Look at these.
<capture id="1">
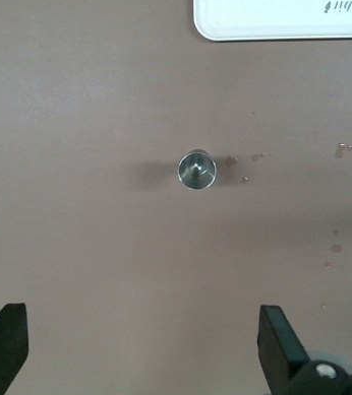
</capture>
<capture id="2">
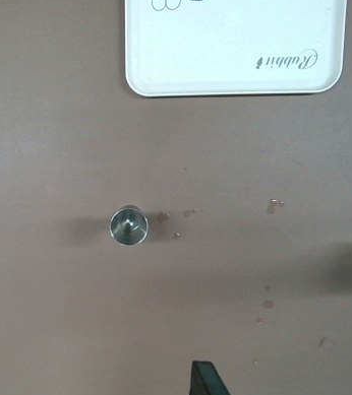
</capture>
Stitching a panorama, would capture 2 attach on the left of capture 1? no
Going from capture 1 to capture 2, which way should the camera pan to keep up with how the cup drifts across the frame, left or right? left
